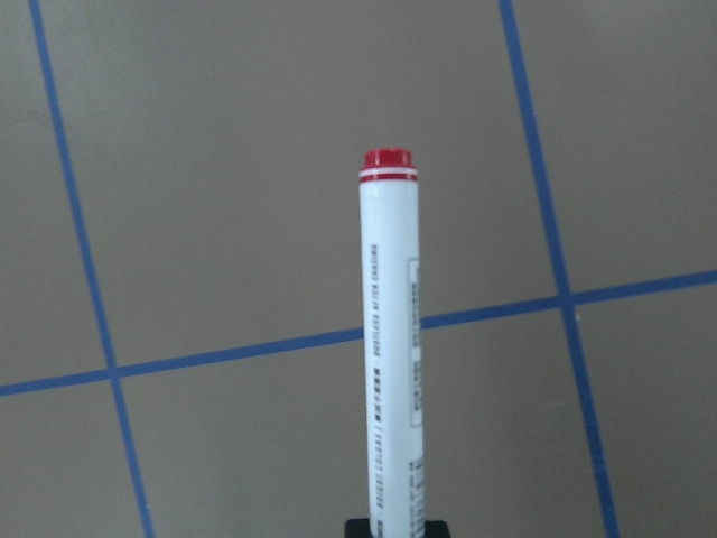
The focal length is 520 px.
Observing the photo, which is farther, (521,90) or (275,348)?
(275,348)

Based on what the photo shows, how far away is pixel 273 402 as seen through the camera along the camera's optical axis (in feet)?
1.47

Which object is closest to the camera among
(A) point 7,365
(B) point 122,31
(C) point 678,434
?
(C) point 678,434

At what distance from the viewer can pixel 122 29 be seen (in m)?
0.45

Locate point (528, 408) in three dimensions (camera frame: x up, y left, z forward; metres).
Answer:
(-0.110, -0.135, 0.415)

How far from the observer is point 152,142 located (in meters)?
0.45

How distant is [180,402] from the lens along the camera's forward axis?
1.517 feet

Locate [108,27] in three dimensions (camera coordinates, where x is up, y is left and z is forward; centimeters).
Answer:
(21.3, 21.8, 45.2)

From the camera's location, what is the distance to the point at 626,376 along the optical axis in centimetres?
40.1

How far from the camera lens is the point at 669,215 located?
391mm

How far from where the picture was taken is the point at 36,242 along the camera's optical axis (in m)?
0.47

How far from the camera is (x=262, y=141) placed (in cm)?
43.6

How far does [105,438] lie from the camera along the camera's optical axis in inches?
18.76

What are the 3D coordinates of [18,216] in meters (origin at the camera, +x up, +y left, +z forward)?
(0.050, 0.312, 0.476)

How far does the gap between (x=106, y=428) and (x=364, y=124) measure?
1.171 feet

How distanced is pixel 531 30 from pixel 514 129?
7.5cm

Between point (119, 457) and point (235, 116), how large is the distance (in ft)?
1.07

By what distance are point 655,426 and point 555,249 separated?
157 millimetres

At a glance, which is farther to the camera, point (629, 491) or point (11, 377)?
point (11, 377)

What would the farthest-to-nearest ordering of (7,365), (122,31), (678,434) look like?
1. (7,365)
2. (122,31)
3. (678,434)

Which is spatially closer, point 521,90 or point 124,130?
point 521,90

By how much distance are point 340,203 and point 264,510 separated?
276 millimetres

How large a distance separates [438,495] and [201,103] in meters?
0.39
